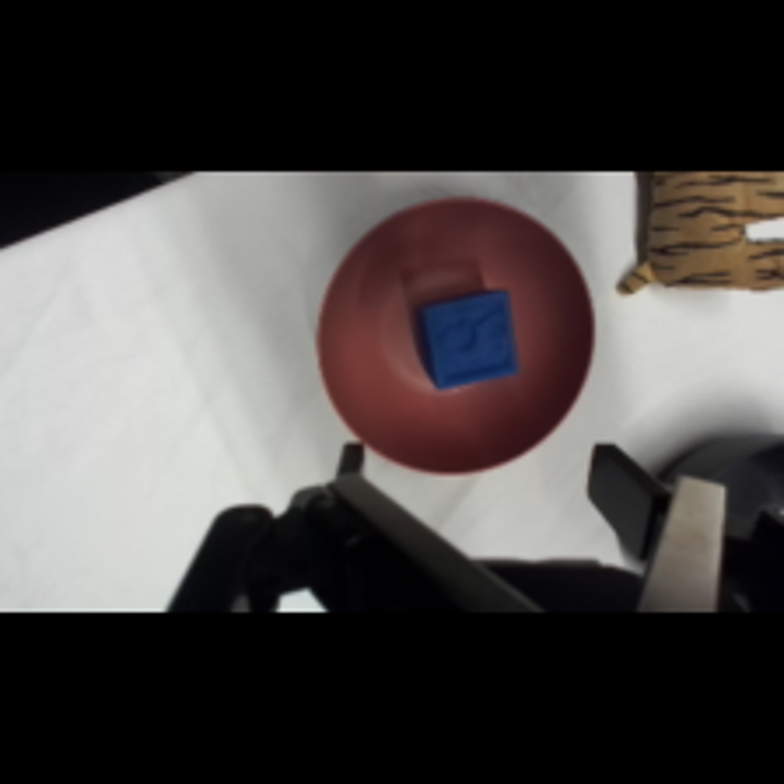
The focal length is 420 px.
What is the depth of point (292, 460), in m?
0.344
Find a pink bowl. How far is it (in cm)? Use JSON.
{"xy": [376, 288], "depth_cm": 30.5}
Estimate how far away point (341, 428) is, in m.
0.339
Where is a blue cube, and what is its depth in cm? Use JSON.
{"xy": [470, 337], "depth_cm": 27.5}
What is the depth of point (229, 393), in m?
0.330
